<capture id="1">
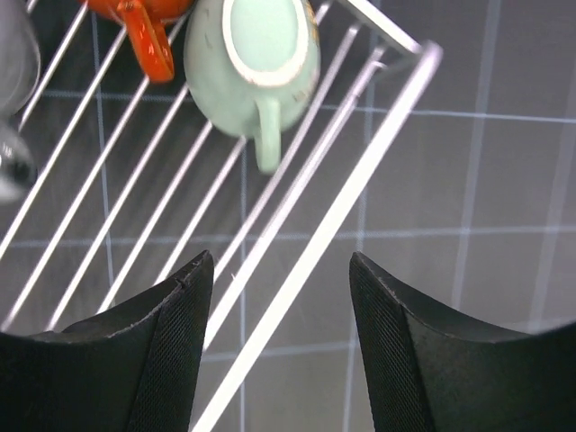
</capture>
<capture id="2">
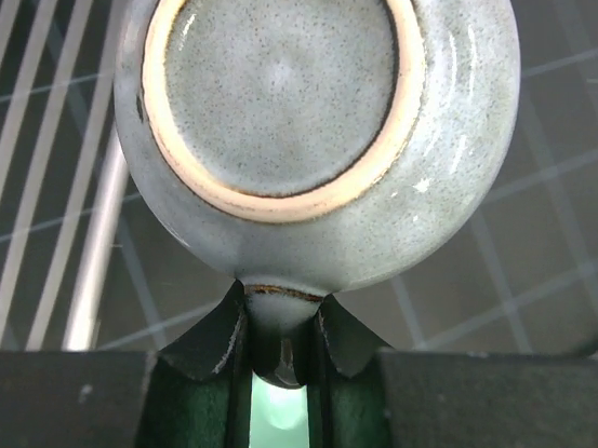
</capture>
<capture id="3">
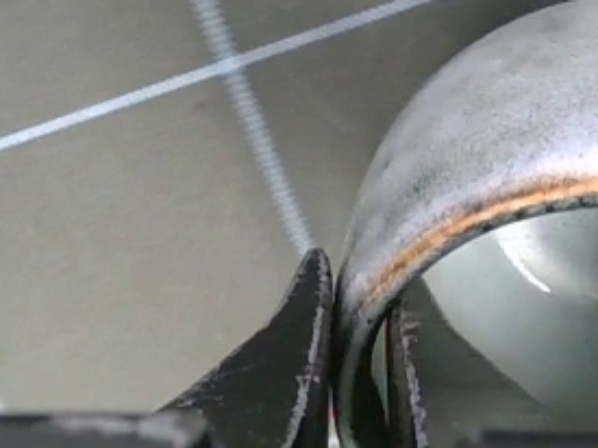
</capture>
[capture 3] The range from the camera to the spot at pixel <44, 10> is 206 mm.
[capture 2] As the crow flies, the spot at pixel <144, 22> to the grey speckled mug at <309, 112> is 44 mm.
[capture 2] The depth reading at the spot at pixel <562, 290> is 451 mm.
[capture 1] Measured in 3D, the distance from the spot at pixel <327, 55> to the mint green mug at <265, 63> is 126 mm.
